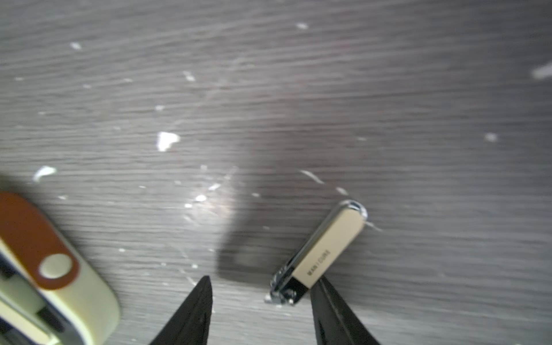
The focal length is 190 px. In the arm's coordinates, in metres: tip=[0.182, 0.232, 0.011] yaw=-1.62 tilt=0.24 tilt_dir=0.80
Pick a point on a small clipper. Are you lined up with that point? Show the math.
Small clipper: pixel (342, 225)
Spot straight below the gripper: (271, 281)
Error right in the picture ≈ 0.030 m
Error up in the picture ≈ 0.034 m
Picture right, in the arm's axes = (cos(yaw), sin(yaw)) = (cos(-1.62), sin(-1.62)) = (-0.049, -0.999)
Picture up, in the arm's axes = (-sin(yaw), cos(yaw)) = (0.999, -0.049)
Move = error right × picture right + error up × picture up = 0.030 × (-0.049, -0.999) + 0.034 × (0.999, -0.049) = (0.032, -0.032) m
New position = tip + move = (0.182, 0.232) + (0.032, -0.032) = (0.214, 0.200) m
Length of the move = √(0.032² + (-0.032)²) = 0.045 m
Lined up (within 0.02 m)? 0.045 ≥ 0.02, so no
